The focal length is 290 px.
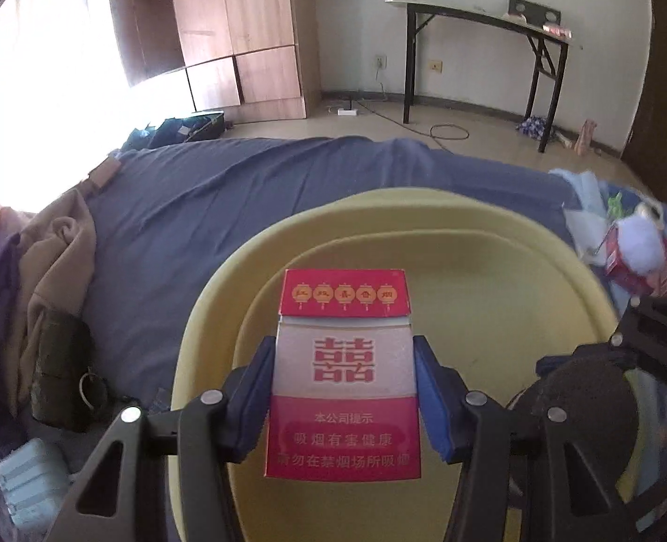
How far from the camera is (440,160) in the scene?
24.2 centimetres

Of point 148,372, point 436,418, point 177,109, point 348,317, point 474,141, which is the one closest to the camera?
point 436,418

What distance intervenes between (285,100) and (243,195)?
55.96 inches

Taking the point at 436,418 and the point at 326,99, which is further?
the point at 326,99

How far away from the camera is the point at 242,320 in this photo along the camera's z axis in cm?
13.2

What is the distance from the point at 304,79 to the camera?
127.3 centimetres

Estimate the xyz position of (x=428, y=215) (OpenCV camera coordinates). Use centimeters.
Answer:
(5.5, -3.2, 15.8)

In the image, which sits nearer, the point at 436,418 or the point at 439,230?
the point at 436,418

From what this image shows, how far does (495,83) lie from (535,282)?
6.050 ft

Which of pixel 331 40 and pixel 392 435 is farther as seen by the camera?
pixel 331 40

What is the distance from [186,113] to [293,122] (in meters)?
0.704

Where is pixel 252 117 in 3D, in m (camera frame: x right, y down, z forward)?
(-0.470, -0.875, 1.435)

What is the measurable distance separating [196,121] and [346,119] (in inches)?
31.73

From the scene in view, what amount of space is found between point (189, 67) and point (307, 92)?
2.356 feet

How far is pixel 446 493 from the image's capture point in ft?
0.341

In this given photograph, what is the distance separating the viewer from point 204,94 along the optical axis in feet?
4.294

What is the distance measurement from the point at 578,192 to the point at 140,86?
2093 millimetres

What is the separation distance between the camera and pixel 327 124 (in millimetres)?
1357

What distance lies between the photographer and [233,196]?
0.226 meters

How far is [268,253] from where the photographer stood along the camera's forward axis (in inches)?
5.68

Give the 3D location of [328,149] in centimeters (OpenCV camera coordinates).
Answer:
(-0.5, -11.7, 25.9)

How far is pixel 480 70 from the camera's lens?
4.126 feet

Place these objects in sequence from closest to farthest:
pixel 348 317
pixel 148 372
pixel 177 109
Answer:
pixel 348 317 < pixel 148 372 < pixel 177 109
